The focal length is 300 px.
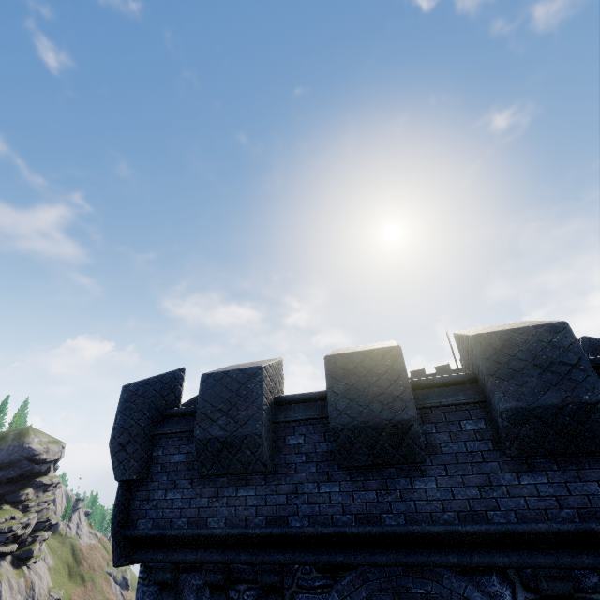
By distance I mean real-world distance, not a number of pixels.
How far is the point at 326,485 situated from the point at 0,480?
295ft

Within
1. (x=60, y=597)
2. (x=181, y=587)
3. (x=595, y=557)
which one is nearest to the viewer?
(x=595, y=557)

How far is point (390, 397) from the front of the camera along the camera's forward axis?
190 inches

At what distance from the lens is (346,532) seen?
457 centimetres

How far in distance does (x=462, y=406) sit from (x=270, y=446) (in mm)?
3349

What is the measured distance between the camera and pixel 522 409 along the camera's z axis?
4289 millimetres

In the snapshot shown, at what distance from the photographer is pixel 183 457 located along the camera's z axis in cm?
591

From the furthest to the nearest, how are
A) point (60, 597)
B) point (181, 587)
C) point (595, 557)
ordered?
point (60, 597) > point (181, 587) > point (595, 557)

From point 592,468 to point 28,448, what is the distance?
9164cm

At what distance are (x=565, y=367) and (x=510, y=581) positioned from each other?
10.2ft

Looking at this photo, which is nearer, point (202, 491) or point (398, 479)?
point (398, 479)

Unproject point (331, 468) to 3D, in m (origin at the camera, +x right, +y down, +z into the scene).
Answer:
(0.53, 2.85, 5.08)

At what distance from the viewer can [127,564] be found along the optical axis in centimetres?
541

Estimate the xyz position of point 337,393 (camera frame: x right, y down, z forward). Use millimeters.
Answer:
(630, 1586, 5102)

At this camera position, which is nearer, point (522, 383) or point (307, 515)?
point (522, 383)

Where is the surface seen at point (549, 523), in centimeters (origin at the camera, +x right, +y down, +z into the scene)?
(333, 298, 400)

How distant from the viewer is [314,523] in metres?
4.79

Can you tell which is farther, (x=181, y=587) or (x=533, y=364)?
(x=181, y=587)

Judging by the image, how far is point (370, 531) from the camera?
4.50 m

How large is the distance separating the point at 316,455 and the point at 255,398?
4.73ft

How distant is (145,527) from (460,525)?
5.36 metres

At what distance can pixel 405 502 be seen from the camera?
180 inches

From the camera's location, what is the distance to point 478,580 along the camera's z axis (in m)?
4.31
